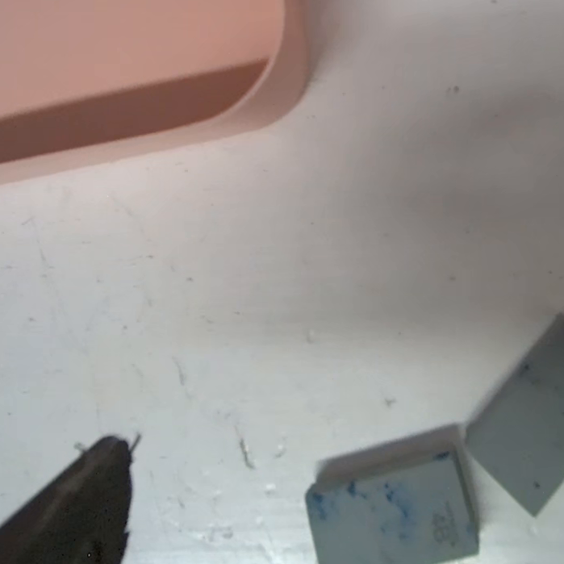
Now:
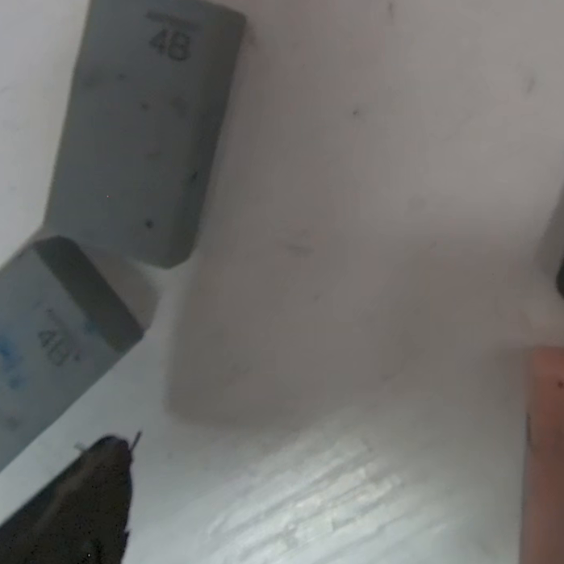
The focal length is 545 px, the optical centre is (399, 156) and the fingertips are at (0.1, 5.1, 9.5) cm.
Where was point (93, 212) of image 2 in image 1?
[501, 457]
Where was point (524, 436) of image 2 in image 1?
out of view
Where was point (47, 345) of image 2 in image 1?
[436, 524]
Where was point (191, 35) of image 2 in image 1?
out of view
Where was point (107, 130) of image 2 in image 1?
[533, 414]
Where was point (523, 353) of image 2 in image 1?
out of view
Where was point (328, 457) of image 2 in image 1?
out of view
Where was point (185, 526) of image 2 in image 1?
out of view
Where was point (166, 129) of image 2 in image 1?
out of view
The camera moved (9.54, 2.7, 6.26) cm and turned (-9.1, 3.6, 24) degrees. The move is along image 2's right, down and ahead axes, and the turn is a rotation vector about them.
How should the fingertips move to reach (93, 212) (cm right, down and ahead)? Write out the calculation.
In image 1: (501, 457)
Lens distortion: small
With the camera's turn undone = (501, 457) rotated by (9.1, -3.6, -24) degrees = (549, 297)
Parallax in x = 549 - 93 = 456 px
Pixels from centre = 549 - 399 = 150 px
Depth = (focal length × move right - pixels from centre × move ahead) / parallax = (545 × 9.54 - 150 × 6.26) / 456 = (5199.3 - 939) / 456 = 4260.3 / 456 = 9.3 cm
Right of the camera = (x - centre x) × depth / focal length = (93 - 399) × 9.3 / 545 = -5.2 cm
Down from the camera = (y - centre y) × depth / focal length = (212 - 156) × 9.3 / 545 = 1.0 cm
Offset = (right, down, depth) - fingertips = (-5.2, 1.0, 9.3) - (0.1, 5.1, 9.5) = (-5.3, -4.1, -0.2) cm
Between the fingers? no
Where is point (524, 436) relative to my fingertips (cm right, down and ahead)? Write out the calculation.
In image 1: out of view, so can't triangulate
Depth ≈ 10.0 cm
Right of the camera ≈ 2.3 cm
Down from the camera ≈ 4.8 cm
Offset = (right, down, depth) - fingertips = (2.3, 4.8, 10.0) - (0.1, 5.1, 9.5) = (2.2, -0.3, 0.5) cm
Between the fingers? maybe
